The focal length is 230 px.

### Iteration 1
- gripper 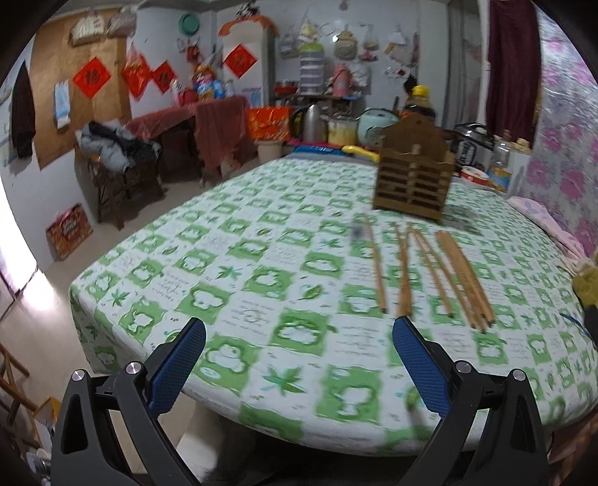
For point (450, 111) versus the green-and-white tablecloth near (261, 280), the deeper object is point (450, 111).
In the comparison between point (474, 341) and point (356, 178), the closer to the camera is point (474, 341).
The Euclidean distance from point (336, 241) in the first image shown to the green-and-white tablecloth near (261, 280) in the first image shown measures 10.1 centimeters.
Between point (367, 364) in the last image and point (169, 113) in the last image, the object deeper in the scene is point (169, 113) in the last image.

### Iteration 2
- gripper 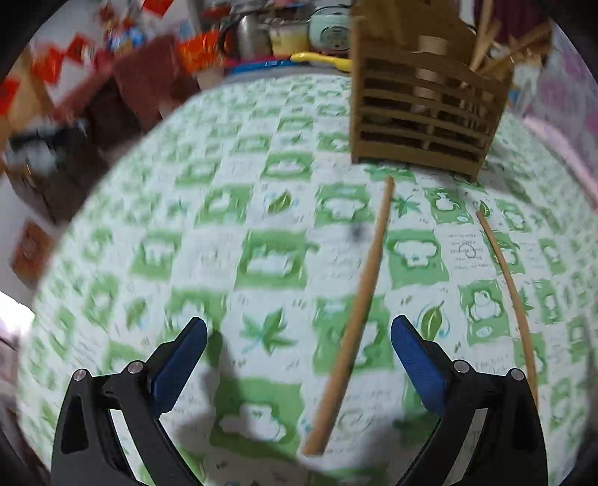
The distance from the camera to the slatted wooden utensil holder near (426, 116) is 14.8 centimeters.
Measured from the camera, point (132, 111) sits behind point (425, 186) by 80.4 centimeters.
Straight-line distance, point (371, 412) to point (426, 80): 22.8 centimeters.
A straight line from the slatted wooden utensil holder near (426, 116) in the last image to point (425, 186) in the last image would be 6.5 centimeters long.
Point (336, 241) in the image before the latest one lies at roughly 25.7 centimeters from the camera.
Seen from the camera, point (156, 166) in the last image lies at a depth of 22.7 centimeters.
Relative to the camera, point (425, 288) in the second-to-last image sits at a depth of 21.3 centimeters.
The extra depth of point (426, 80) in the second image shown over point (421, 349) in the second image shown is 4.2 centimeters.
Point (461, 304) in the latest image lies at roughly 11.9 centimeters from the camera.
